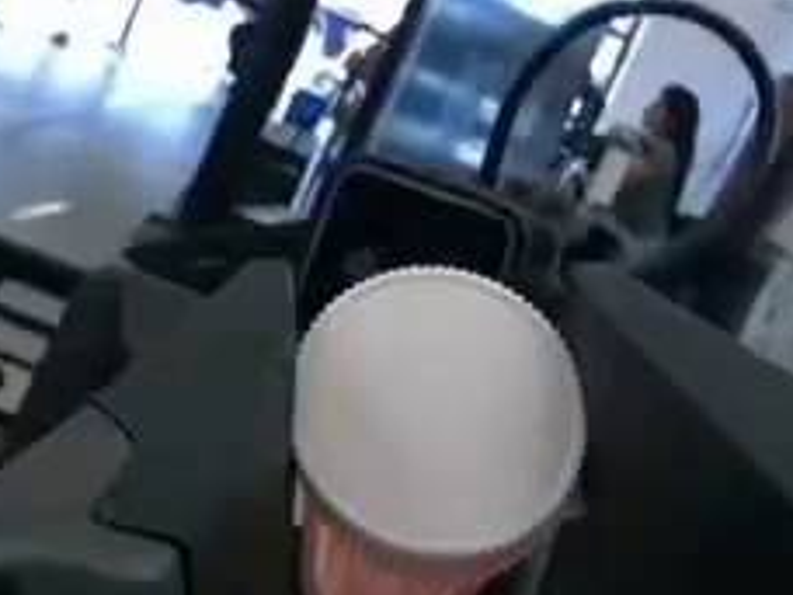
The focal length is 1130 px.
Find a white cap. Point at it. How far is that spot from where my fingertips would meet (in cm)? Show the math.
Where the fingertips would meet: pixel (423, 329), depth ~ 11.0 cm
White cap: pixel (439, 408), depth ~ 9.2 cm
Ahead = object depth - fingertip depth = 9.2 - 11.0 = -1.8 cm
Right of the fingertips ~ 0.0 cm
Down from the fingertips ~ 0.4 cm
Total distance = sqrt(ahead**2 + right**2 + down**2) = sqrt((-1.8)**2 + 0.0**2 + 0.4**2) = 1.8 cm
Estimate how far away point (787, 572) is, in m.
0.063
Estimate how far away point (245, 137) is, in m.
1.237
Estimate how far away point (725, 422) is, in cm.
7.2
